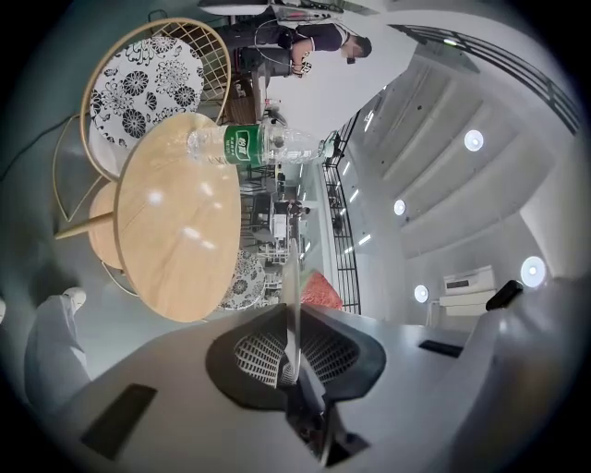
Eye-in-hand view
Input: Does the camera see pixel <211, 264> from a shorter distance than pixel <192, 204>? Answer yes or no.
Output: no
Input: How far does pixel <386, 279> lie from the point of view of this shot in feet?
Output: 14.2 ft
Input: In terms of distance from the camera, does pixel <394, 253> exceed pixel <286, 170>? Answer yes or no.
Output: no
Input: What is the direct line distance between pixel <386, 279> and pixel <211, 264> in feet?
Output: 18.1 ft
